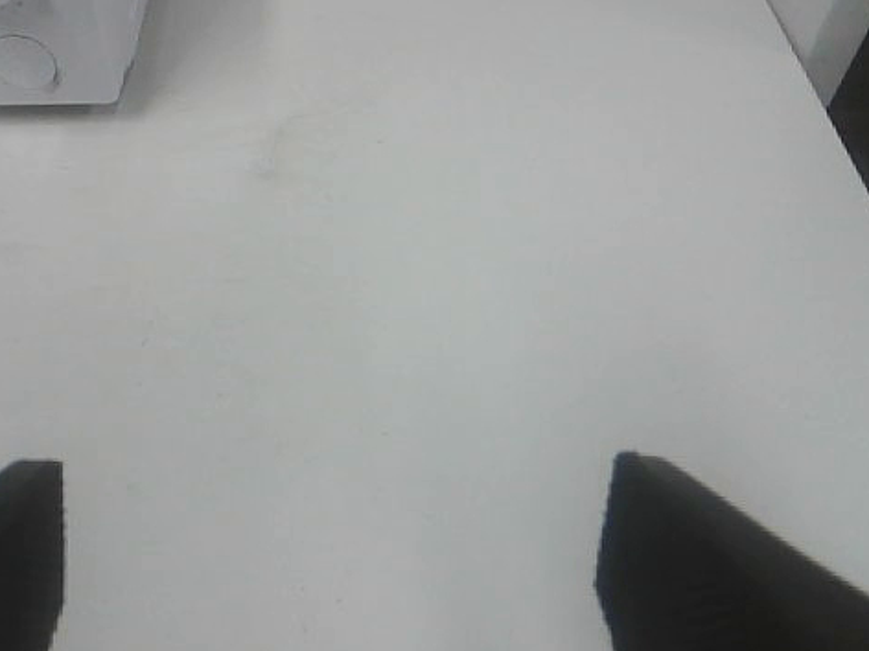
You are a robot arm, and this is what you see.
lateral offset of the round door button at pixel (21, 61) from the gripper fingers (centimetres)? No need to be exact.

Left: 16cm.

What advance is still needed to bring the fingertips level with the round door button at pixel (21, 61) (centimetres)? No need to be exact.

40cm.

